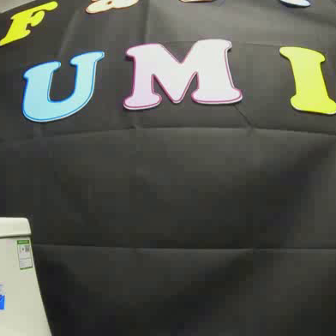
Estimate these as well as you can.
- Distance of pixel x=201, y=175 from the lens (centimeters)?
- 81.3 centimeters
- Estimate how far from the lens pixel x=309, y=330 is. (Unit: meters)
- 0.667 meters
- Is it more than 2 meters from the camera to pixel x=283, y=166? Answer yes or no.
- no
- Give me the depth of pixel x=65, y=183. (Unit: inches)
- 33.8 inches
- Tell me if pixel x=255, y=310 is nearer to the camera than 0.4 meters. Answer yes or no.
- no
